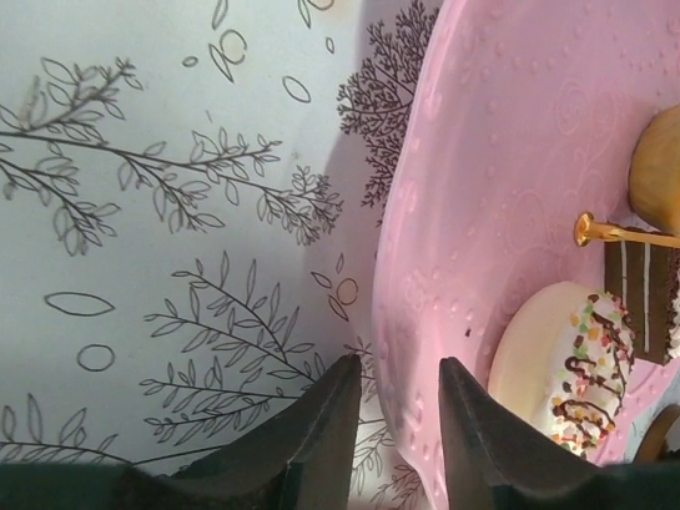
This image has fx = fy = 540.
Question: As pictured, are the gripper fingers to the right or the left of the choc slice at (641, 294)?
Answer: left

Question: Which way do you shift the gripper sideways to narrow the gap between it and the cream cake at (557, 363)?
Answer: right

